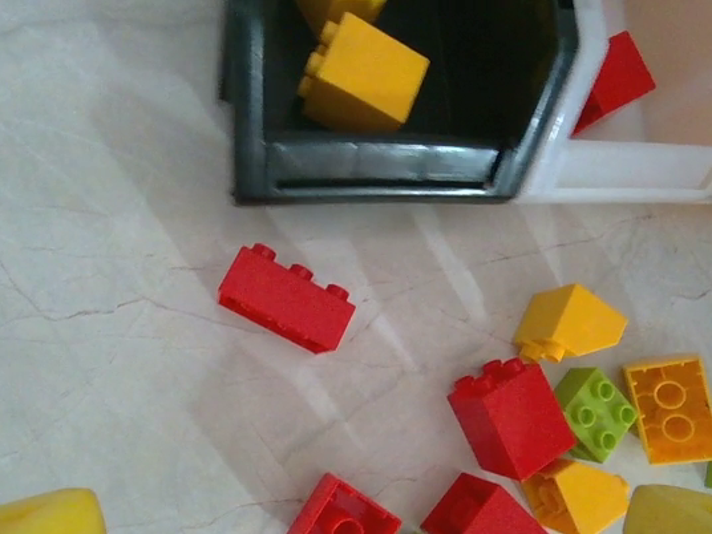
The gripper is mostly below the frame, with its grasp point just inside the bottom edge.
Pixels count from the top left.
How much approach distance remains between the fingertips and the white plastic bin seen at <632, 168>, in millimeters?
172

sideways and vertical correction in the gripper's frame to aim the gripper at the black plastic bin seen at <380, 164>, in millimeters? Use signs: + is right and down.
(8, -38)

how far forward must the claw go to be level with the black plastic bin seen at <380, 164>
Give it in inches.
5.4

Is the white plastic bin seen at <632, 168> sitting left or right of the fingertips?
right

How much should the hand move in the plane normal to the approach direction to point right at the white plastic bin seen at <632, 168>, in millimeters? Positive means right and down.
(124, -31)

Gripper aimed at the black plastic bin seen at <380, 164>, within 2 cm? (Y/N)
N

